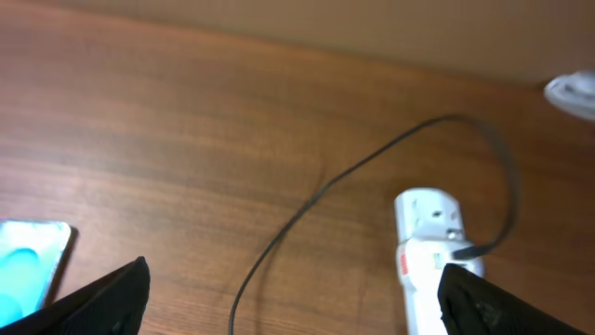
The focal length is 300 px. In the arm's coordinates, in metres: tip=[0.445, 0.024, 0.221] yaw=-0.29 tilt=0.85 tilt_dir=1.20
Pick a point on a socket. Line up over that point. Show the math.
Socket: at (429, 256)
Going straight down, the gripper lands at: (272, 293)
Gap right in the image ≈ 0.138 m
Gap up in the image ≈ 0.031 m
Image right, in the arm's axes = (cos(yaw), sin(yaw)) = (cos(-0.29), sin(-0.29)) = (0.958, -0.286)
Image up, in the arm's axes = (-sin(yaw), cos(yaw)) = (0.286, 0.958)
Move = gap right · image right + gap up · image up = 0.138 · (0.958, -0.286) + 0.031 · (0.286, 0.958) = (0.141, -0.010) m
New position = tip + move = (0.445, 0.024) + (0.141, -0.010) = (0.586, 0.014) m
Length of the move = √(0.141² + (-0.010)²) = 0.141 m
Lined up before moving (within 0.02 m)? 0.141 ≥ 0.02, so no
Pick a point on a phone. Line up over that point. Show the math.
Phone: at (28, 271)
Going straight down, the gripper lands at: (272, 293)
Gap right in the image ≈ -0.233 m
Gap up in the image ≈ 0.016 m
Image right, in the arm's axes = (cos(yaw), sin(yaw)) = (cos(-0.29), sin(-0.29)) = (0.958, -0.286)
Image up, in the arm's axes = (-sin(yaw), cos(yaw)) = (0.286, 0.958)
Move = gap right · image right + gap up · image up = -0.233 · (0.958, -0.286) + 0.016 · (0.286, 0.958) = (-0.219, 0.082) m
New position = tip + move = (0.445, 0.024) + (-0.219, 0.082) = (0.226, 0.106) m
Length of the move = √((-0.219)² + 0.082²) = 0.234 m
Lined up before moving (within 0.02 m)? 0.234 ≥ 0.02, so no
